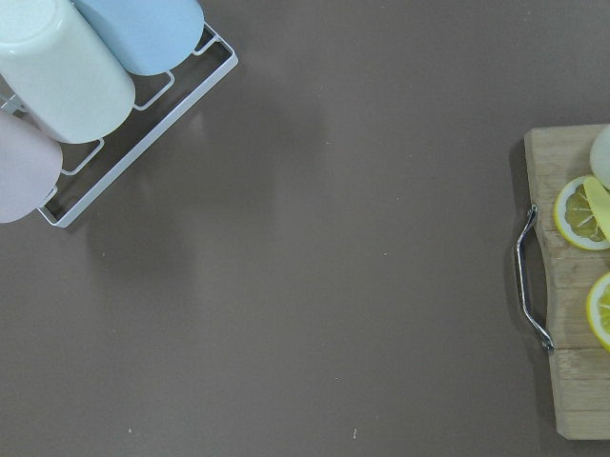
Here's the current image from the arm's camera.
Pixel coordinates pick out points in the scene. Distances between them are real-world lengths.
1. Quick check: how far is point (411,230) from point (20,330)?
36.0 cm
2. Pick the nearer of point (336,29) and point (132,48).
Point (132,48)
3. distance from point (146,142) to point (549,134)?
34.9 cm
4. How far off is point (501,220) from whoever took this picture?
36.7 cm
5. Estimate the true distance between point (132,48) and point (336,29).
19.1 cm
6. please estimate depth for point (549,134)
35.7 cm
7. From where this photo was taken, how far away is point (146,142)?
41.2 cm
